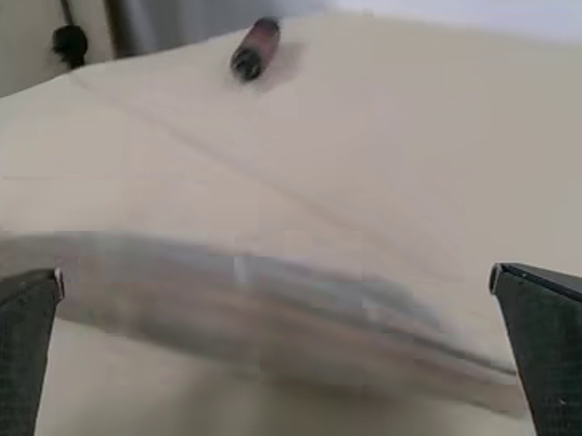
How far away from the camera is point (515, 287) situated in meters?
0.10

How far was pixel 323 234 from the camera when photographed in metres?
0.38

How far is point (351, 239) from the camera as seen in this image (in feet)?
1.22

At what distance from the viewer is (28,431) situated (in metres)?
0.09

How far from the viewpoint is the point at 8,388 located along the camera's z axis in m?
0.08

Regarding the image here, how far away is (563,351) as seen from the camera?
0.08 m

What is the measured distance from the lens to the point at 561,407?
8.3cm

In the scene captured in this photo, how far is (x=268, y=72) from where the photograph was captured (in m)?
0.74
